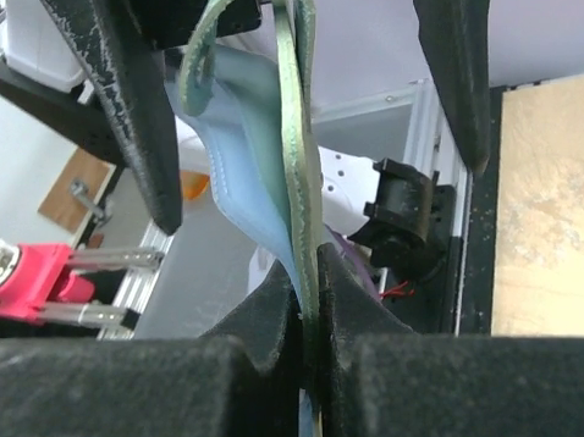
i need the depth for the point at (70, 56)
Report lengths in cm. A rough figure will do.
Maybe 33 cm.
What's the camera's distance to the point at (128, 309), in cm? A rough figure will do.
The point at (128, 309) sits about 78 cm away.
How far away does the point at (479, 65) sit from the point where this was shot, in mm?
126 mm.
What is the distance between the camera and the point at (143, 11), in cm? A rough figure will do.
About 16 cm.
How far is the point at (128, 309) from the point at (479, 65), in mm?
They're about 752 mm apart.
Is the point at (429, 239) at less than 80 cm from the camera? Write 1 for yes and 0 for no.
1
